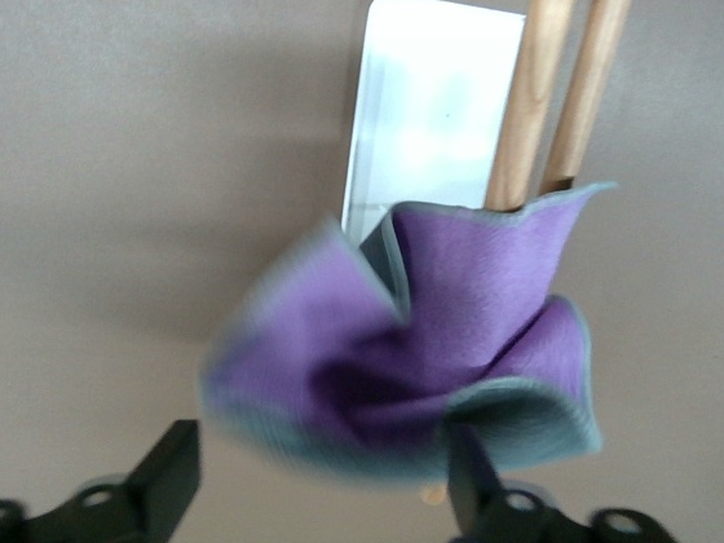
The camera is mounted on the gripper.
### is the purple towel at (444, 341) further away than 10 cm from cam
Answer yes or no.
Yes.

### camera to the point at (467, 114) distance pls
30.7 cm.

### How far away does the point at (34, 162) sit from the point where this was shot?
27.2 cm.

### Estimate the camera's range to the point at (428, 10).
27.9 cm.

